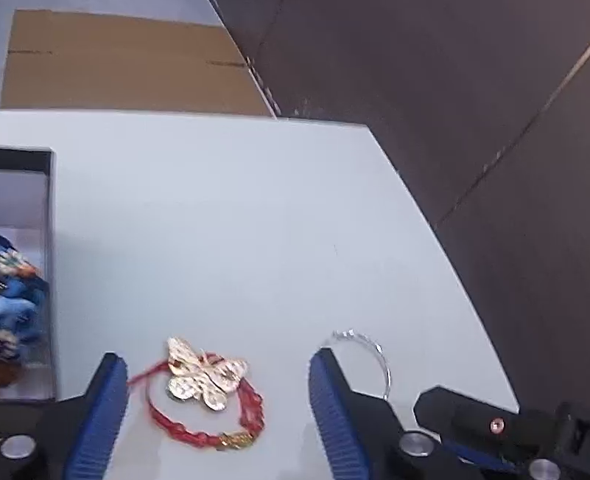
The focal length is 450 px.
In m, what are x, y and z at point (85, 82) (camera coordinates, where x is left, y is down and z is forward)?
(0.484, -0.377, 0.945)

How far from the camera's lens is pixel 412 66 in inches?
31.11

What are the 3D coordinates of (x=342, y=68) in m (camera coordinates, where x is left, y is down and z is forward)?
(-0.115, -0.376, 0.952)

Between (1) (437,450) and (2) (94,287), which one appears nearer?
(1) (437,450)

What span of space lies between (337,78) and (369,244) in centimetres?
73.7

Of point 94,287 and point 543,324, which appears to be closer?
point 94,287

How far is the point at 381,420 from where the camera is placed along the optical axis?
0.291 ft

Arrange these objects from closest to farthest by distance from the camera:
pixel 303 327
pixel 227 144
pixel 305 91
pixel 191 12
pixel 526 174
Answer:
pixel 303 327 → pixel 227 144 → pixel 526 174 → pixel 305 91 → pixel 191 12

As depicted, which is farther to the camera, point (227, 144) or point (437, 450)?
point (227, 144)

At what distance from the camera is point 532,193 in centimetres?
62.2

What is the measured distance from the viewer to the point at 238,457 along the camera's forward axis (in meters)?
0.20

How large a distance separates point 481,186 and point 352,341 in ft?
1.74

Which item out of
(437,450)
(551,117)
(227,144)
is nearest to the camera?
(437,450)

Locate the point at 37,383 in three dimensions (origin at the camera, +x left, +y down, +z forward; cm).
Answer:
(11.1, 6.4, 16.9)

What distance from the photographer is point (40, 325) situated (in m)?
0.15

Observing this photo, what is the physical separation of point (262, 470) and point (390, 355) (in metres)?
0.11

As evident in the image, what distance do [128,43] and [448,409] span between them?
1.23 meters

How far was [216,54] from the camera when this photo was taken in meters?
1.24

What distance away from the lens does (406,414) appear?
0.25 metres

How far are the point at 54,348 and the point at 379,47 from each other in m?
0.88

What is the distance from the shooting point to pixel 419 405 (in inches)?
6.81

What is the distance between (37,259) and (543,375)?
27.15 inches

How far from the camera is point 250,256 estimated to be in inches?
10.68
